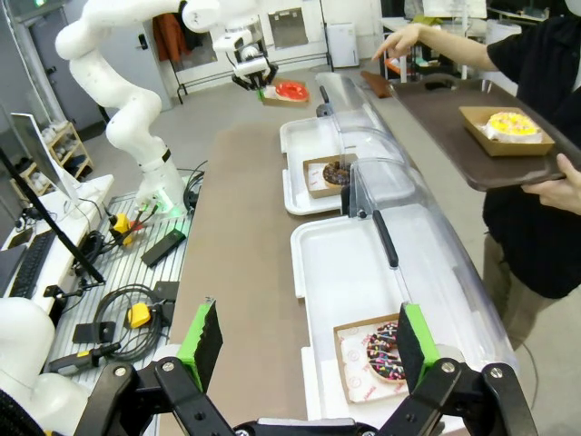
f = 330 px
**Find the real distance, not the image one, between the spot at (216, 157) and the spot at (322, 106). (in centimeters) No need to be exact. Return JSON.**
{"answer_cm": 38}

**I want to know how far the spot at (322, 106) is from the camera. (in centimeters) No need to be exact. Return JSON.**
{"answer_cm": 102}

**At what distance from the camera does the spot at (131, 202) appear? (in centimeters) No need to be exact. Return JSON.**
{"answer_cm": 120}

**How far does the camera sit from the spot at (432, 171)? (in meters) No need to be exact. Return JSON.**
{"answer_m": 2.12}

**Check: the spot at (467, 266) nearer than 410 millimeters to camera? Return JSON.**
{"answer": false}

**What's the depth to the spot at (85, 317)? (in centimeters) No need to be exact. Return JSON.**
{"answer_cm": 82}

